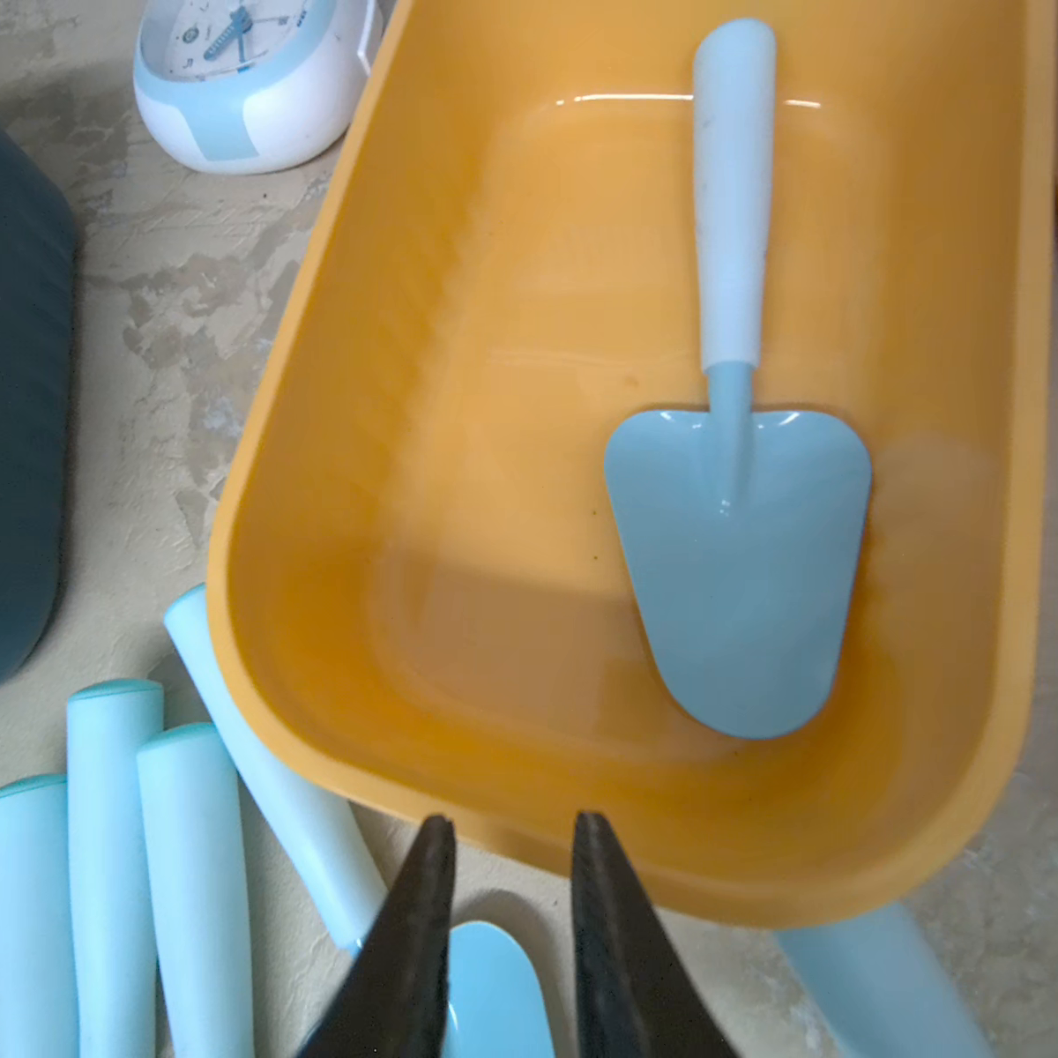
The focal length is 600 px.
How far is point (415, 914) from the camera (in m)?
0.073
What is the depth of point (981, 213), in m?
0.138
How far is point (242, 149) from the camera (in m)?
0.238
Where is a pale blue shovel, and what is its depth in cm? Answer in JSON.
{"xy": [740, 494], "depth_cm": 17.2}
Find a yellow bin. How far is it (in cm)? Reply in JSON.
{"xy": [434, 651], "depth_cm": 18.6}
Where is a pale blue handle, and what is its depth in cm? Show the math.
Position in the image: (740, 49)
Edges: (695, 194), (771, 194)
Span in the image = 771 - 695 = 76 px
True span ≈ 2.3 cm
Depth = focal length × true span / span in the image = 600 × 2.3 / 76 = 18.2 cm
